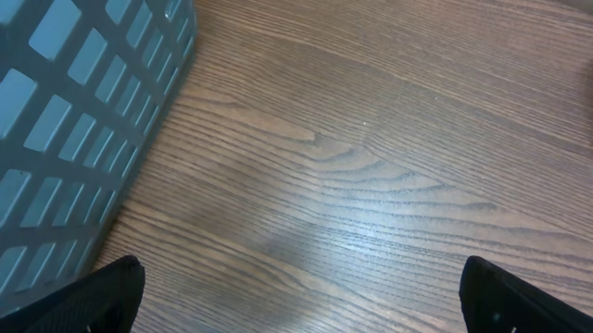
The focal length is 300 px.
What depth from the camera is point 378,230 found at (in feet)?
0.903

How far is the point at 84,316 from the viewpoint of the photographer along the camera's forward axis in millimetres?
71

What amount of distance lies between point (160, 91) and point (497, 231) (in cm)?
32.1

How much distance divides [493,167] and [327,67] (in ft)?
0.632

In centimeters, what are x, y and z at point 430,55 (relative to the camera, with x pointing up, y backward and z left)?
(11.8, -31.7, -14.1)

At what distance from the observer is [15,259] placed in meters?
0.145

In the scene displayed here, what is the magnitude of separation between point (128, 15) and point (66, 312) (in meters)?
0.154

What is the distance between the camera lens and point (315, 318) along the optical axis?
25.7 centimetres

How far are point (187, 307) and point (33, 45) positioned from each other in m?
0.216

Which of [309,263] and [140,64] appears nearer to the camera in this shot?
[140,64]

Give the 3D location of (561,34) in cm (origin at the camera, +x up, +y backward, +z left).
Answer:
(14.8, -33.1, -29.3)

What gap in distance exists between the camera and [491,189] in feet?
0.952

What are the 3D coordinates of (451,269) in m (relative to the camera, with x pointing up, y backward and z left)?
(-0.093, -0.272, -0.141)

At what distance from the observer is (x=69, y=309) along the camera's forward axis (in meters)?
0.067

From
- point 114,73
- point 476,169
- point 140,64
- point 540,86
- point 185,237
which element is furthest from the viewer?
point 540,86

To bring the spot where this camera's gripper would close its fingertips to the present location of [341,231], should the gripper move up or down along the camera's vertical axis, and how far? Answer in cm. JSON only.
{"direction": "down", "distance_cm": 2.5}

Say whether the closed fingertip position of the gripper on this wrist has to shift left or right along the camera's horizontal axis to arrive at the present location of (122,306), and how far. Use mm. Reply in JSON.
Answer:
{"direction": "left", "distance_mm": 49}

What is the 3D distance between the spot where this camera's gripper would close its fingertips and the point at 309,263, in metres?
0.179

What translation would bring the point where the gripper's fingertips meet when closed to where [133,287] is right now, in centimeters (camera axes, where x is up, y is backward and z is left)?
(-0.3, 0.5, 4.8)

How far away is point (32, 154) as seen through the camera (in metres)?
0.132

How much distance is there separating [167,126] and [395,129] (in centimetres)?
22.0

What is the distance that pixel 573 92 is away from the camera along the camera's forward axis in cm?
31.7

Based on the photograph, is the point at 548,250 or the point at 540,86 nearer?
the point at 548,250

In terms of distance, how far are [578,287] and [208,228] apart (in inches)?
13.52

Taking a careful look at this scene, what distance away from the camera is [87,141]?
16.6cm

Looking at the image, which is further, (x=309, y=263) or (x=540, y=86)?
(x=540, y=86)

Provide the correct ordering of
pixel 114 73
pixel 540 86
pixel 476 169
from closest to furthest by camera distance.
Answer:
1. pixel 114 73
2. pixel 476 169
3. pixel 540 86
